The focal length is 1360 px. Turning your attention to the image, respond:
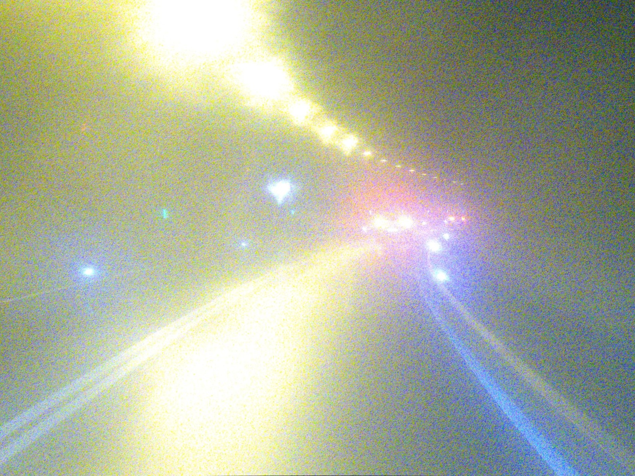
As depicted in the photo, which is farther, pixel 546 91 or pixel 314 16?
pixel 314 16

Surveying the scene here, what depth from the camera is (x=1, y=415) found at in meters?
9.24

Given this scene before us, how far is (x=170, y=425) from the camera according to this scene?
30.7ft

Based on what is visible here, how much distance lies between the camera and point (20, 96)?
2785cm

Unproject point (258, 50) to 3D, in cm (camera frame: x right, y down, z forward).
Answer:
(-123, -391, 2854)

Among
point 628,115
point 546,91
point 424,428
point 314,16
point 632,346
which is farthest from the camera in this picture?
point 314,16

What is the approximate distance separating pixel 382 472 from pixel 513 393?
12.3 ft

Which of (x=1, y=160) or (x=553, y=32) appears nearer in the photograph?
(x=553, y=32)

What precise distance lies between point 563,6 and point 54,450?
11.2 m

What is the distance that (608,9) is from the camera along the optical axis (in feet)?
50.5

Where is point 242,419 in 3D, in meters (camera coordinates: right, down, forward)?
(-0.55, 1.34, 10.07)

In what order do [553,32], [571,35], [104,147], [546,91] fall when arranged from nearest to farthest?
1. [571,35]
2. [553,32]
3. [546,91]
4. [104,147]

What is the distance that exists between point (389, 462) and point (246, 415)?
211 cm

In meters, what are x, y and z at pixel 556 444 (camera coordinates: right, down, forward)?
(1.58, 1.36, 9.02)

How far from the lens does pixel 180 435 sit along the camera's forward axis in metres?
9.21

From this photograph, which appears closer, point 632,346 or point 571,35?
point 632,346

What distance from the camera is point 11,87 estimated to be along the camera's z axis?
2750cm

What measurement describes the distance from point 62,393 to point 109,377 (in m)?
1.30

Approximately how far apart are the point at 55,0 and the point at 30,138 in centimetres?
736

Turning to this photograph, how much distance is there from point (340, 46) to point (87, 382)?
18.0 metres

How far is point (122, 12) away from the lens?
78.5 feet

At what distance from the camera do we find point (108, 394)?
443 inches

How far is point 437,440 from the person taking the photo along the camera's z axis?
912cm
